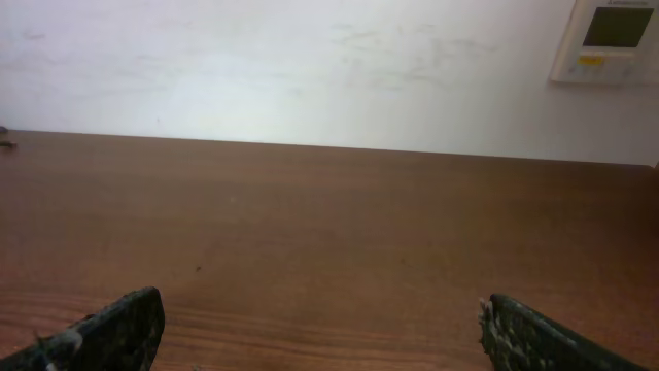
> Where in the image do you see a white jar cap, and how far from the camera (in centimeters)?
white jar cap not visible
> Tell me how far into the scene the spot at (424,207) sits, measured from the camera. Roughly is fine.
46 cm
> Find a white wall panel and give the pixel.
(608,42)
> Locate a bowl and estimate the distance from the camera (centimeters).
not visible
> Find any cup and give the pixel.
not in view
> Camera-to-spot at (241,19) range? Roughly is fine.
53 cm
